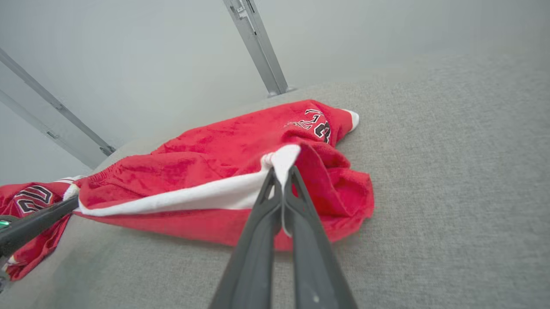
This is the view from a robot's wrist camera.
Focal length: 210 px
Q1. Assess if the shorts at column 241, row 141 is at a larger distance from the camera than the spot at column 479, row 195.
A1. yep

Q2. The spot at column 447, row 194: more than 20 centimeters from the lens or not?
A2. nope

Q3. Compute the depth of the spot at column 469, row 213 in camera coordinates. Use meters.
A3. 0.138 meters

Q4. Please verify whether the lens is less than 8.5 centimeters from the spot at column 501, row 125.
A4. nope

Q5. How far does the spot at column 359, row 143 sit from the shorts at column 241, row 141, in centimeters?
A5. 12.9 centimeters

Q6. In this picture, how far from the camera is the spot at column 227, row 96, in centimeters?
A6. 77.5 centimeters

